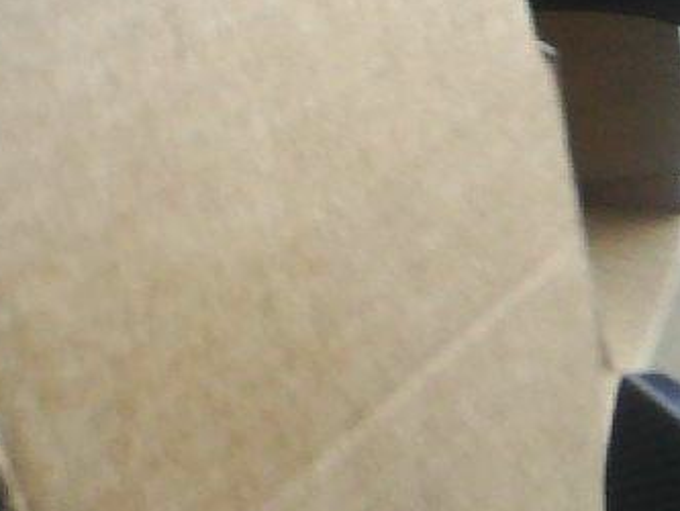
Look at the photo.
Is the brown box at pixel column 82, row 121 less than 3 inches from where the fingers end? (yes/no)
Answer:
Yes
